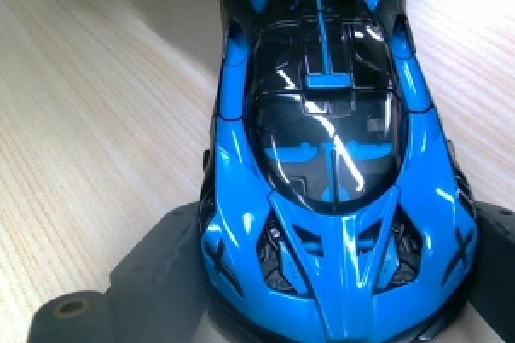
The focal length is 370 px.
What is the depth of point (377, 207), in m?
0.08
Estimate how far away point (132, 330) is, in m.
0.06
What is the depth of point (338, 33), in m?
0.09
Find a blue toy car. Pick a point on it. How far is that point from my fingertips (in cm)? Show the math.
Where the fingertips would meet: at (332, 225), depth ≈ 11.2 cm
Blue toy car: at (336, 226), depth ≈ 7.7 cm
Ahead = object depth - fingertip depth = 7.7 - 11.2 = -3.5 cm
Right of the fingertips ≈ -0.2 cm
Down from the fingertips ≈ -0.2 cm
Straight-line distance = sqrt(ahead^2 + right^2 + down^2) = sqrt((-3.5)^2 + (-0.2)^2 + (-0.2)^2) = 3.5 cm
